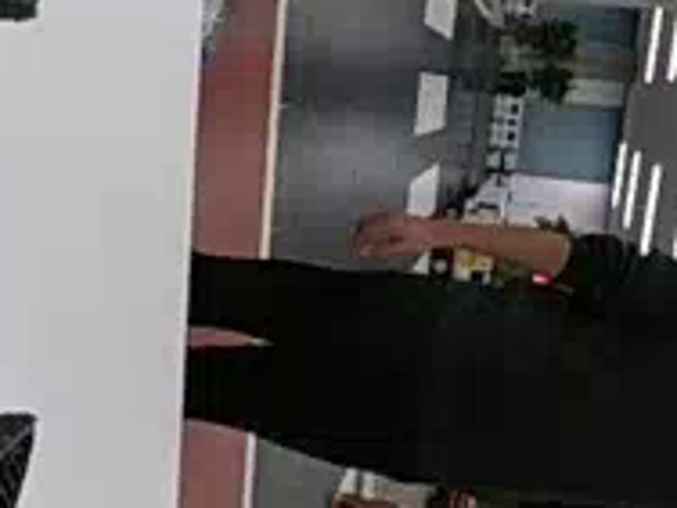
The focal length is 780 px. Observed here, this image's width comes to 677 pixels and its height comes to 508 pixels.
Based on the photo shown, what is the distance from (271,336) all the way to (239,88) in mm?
1569

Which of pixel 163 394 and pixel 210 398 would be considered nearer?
pixel 163 394

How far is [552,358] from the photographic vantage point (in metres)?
1.193

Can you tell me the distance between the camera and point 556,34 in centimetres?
724.0

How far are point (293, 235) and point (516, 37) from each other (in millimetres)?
4792

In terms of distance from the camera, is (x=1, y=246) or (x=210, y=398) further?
(x=210, y=398)

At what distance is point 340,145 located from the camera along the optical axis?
3941 millimetres

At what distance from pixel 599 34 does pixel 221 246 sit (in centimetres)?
564.9

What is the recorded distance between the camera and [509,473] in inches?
47.37

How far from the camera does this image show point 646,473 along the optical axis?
3.799 feet

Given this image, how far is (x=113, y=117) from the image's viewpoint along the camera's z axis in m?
0.413

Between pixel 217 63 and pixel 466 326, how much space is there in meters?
1.600

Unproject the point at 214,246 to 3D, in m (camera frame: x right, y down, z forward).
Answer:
(-0.430, -0.028, 2.705)

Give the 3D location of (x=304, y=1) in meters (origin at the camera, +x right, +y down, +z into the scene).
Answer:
(-0.142, -1.035, 3.152)

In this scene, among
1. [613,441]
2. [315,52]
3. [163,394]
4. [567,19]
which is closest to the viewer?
[163,394]

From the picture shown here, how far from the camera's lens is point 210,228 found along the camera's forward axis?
2644 millimetres

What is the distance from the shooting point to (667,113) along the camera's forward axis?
23.624 feet

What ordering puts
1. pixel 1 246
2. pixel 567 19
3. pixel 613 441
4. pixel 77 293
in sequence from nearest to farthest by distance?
pixel 1 246
pixel 77 293
pixel 613 441
pixel 567 19

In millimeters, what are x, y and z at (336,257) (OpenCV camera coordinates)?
(-11, 15, 4192)

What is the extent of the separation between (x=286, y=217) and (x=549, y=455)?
7.382 feet

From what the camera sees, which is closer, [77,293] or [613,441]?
[77,293]

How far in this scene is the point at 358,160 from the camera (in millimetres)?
4359

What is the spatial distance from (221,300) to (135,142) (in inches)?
37.60
